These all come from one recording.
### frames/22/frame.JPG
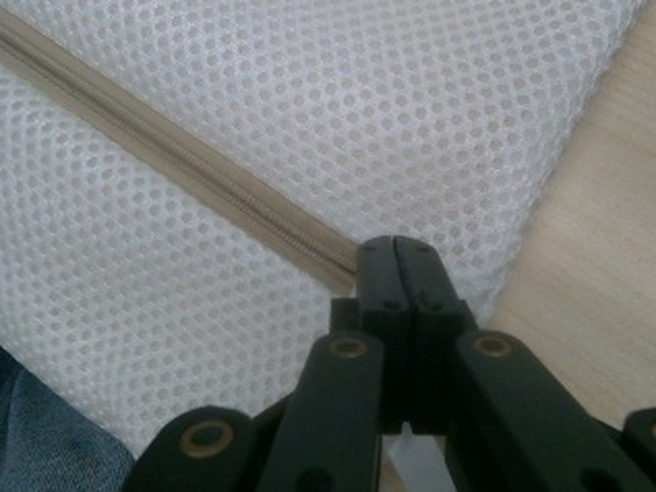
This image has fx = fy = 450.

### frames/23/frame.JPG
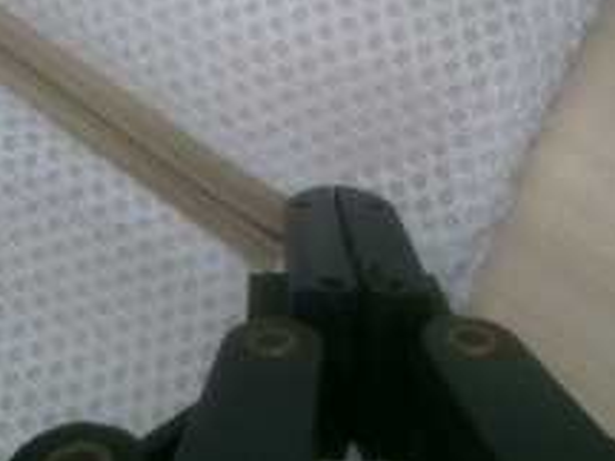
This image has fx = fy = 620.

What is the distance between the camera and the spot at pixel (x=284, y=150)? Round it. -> 4 in.
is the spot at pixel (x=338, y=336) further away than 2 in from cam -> Yes.
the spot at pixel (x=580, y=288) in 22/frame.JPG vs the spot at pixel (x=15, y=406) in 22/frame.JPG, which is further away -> The spot at pixel (x=15, y=406) in 22/frame.JPG.
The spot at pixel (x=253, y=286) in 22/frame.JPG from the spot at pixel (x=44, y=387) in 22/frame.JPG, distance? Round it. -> 6 in.
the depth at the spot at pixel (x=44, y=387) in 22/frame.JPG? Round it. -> 8 in.
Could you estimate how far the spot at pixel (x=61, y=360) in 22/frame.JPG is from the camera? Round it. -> 5 in.
